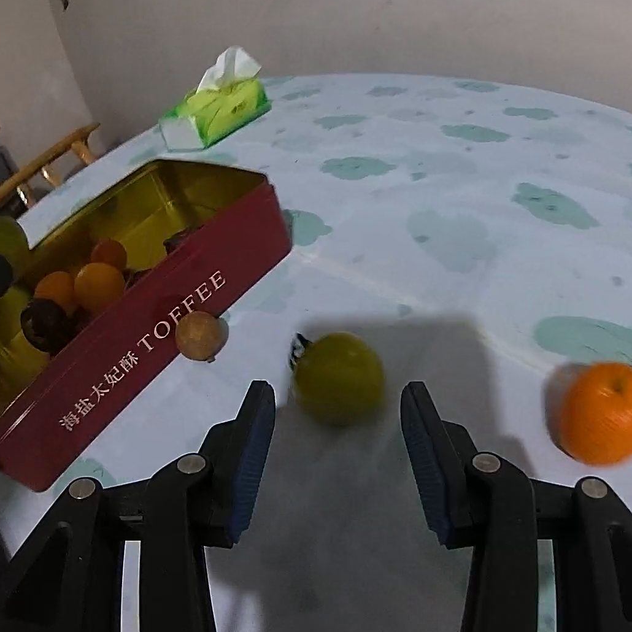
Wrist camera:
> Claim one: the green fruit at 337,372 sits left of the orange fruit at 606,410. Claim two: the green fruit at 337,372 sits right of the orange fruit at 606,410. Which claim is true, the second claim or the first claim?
The first claim.
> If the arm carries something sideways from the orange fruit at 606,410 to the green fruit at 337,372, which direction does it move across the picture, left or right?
Left.
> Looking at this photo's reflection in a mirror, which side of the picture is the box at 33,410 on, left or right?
Right.
